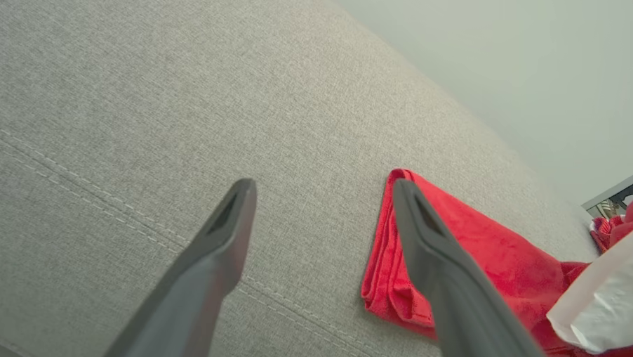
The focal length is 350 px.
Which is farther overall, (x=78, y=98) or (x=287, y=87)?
(x=287, y=87)

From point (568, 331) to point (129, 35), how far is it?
33.7 cm

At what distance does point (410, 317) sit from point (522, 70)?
2.484 ft

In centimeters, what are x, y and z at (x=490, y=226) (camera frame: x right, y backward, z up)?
(14.2, -28.1, -3.9)

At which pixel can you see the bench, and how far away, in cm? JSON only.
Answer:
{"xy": [75, 71], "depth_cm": 18.6}

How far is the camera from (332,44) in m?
0.34

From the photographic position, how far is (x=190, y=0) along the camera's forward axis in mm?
259

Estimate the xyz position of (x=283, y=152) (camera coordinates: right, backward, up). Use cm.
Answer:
(-2.2, -22.8, 1.7)

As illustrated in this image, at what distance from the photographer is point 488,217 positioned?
0.945 ft

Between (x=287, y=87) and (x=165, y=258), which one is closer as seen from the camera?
(x=165, y=258)

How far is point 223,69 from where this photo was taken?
0.24 meters

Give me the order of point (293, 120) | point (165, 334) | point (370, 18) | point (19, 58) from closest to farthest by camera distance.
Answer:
point (165, 334), point (19, 58), point (293, 120), point (370, 18)

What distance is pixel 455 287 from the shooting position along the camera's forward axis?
7.2cm

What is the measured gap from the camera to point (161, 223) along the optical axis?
0.610ft

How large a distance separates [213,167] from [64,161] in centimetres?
7.6

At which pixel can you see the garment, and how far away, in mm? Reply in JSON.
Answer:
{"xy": [495, 247], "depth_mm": 273}

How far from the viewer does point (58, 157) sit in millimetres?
174

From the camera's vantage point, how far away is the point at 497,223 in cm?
29.0

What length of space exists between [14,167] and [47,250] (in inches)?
1.85
